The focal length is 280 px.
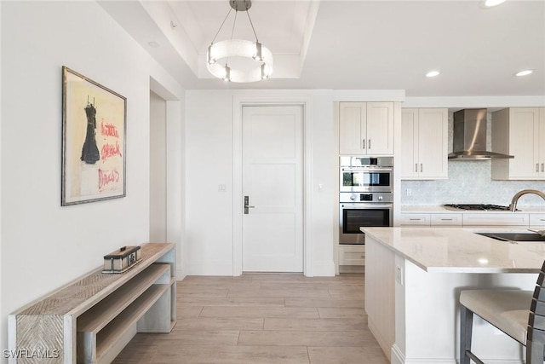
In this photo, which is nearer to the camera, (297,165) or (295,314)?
(295,314)

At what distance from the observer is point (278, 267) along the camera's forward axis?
3795 millimetres

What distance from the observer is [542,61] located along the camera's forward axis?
281cm

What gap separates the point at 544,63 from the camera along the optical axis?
9.36 ft

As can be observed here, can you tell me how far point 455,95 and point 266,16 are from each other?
3.09 metres

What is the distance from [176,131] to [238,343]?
8.19 feet

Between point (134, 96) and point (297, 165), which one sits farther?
point (297, 165)

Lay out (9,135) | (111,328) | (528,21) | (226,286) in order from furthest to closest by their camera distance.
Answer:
(226,286)
(528,21)
(111,328)
(9,135)

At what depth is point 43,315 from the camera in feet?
3.88

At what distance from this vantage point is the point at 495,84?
3.51 metres

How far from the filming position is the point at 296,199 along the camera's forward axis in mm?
3793

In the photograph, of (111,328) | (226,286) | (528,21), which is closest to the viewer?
(111,328)

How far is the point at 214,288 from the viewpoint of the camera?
3250 millimetres

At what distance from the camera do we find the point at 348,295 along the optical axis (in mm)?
3064

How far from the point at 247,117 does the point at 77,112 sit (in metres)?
2.38

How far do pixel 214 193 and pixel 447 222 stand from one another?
3.20m

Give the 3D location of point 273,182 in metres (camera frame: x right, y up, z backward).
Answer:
(0.02, 0.00, -3.79)

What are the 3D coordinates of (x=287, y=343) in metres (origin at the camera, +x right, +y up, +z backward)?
(0.12, -1.27, -2.17)

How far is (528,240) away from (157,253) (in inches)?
119

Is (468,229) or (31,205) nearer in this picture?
(31,205)

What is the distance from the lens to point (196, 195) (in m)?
3.69

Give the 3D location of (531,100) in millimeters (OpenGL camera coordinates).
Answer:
(3736, 1178, -3979)

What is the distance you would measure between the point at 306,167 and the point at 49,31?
281 cm
